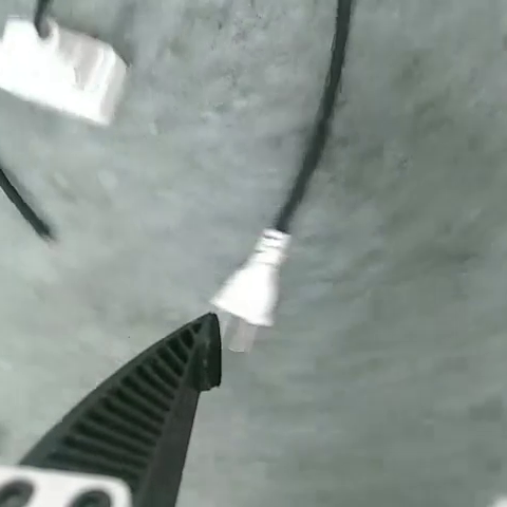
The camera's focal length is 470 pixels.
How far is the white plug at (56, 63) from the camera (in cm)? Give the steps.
Physical span ≈ 3.4 cm
Edges: (43, 104), (68, 30)
Apparent span = √((68 - 43)² + (104 - 30)²) = 78 px
Distance from the camera = focal length × physical span / apparent span = 470 × 3.4 / 78 = 20.5 cm
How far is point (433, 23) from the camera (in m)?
0.192
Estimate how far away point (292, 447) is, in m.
0.208
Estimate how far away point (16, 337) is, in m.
0.220
